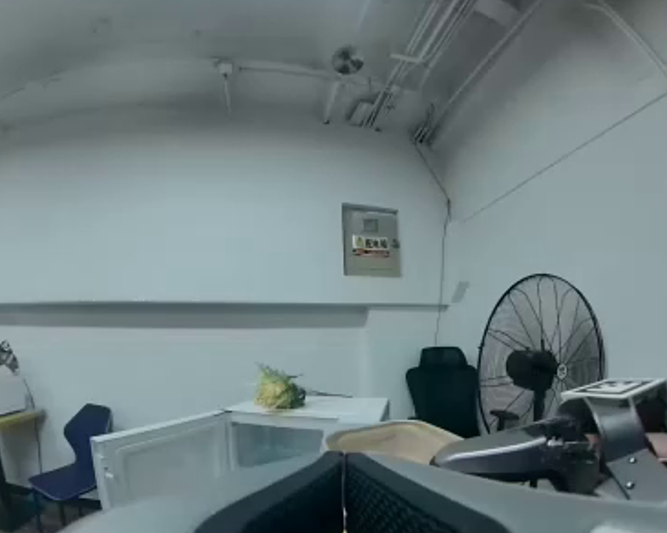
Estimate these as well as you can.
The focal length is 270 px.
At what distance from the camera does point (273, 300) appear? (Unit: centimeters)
174.9 centimeters
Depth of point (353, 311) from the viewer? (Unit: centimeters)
198.5 centimeters
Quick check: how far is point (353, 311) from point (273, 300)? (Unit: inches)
23.5 inches
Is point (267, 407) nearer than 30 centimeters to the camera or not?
No
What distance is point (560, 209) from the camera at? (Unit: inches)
50.2 inches
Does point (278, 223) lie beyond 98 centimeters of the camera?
Yes
